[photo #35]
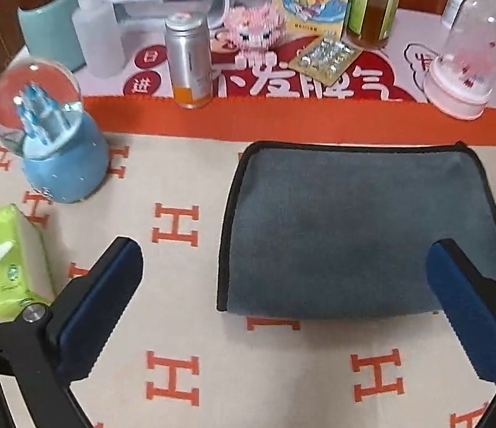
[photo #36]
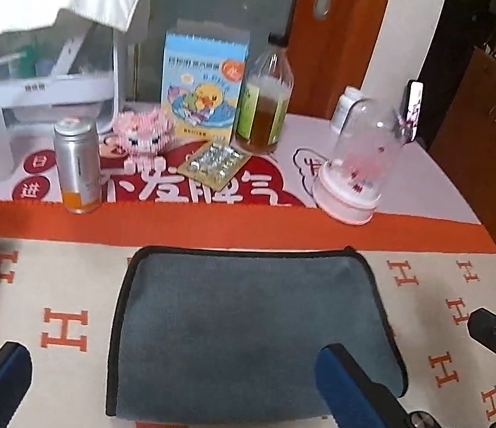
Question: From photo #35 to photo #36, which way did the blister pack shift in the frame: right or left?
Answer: left

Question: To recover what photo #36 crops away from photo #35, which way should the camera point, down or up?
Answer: down

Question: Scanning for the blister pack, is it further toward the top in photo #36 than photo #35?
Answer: no

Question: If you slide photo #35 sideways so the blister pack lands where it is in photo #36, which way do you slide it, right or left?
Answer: left

